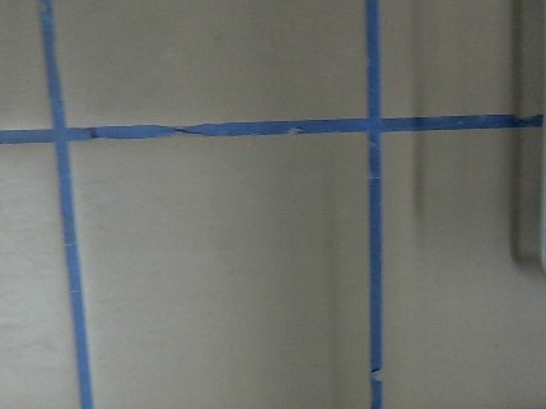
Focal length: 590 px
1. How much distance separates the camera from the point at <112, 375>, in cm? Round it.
48
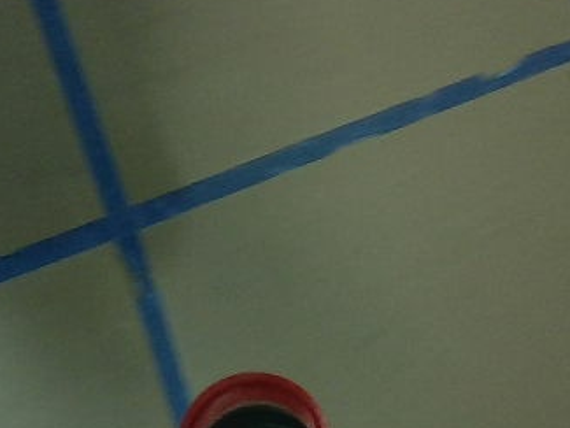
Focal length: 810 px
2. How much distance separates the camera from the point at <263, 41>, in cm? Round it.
35
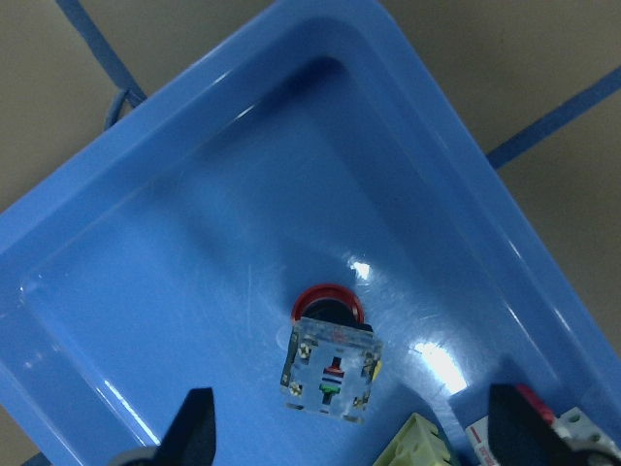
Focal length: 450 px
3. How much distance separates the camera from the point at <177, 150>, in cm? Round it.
22
